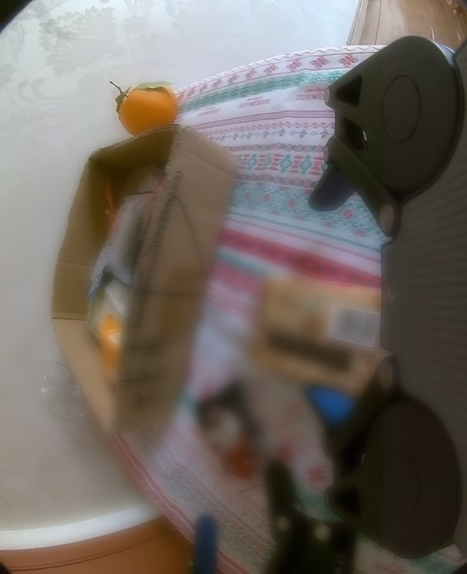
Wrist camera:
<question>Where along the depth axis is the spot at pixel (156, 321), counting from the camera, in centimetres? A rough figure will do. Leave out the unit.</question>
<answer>19</answer>
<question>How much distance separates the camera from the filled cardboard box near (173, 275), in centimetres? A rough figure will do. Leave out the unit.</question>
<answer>18</answer>
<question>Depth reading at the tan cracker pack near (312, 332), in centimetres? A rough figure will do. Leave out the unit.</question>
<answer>14</answer>
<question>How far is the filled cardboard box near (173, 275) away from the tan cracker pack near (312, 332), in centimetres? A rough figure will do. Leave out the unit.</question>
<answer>10</answer>
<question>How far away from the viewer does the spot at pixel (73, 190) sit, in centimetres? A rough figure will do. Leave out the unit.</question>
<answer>32</answer>
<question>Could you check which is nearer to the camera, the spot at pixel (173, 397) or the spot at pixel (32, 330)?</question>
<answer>spot at pixel (173, 397)</answer>
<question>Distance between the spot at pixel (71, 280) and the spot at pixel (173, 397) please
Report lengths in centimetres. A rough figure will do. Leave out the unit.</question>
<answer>25</answer>
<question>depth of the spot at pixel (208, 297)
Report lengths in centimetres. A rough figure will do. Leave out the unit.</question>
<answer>22</answer>
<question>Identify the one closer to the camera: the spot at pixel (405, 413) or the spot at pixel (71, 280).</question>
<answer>spot at pixel (405, 413)</answer>
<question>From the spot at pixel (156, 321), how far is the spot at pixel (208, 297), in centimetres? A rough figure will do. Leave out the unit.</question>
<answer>5</answer>
